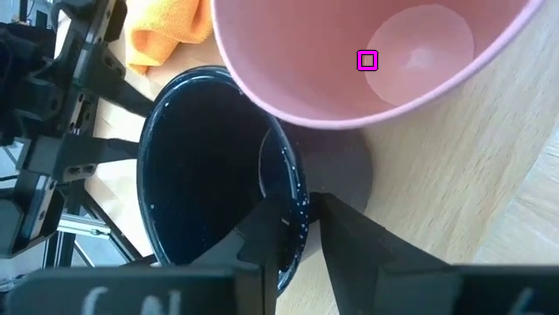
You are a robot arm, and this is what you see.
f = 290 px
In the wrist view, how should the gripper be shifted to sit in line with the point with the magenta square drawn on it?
right by 0.042m, then up by 0.050m
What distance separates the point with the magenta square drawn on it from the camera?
0.169m
